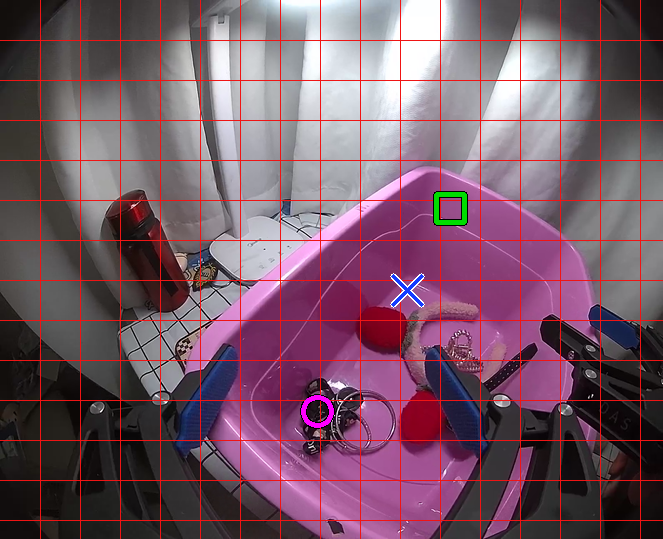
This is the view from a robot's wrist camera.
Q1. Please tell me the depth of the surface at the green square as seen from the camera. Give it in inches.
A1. 11.9

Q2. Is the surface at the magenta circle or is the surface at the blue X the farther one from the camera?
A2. surface at the blue X

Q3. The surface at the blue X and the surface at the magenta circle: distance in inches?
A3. 9.0

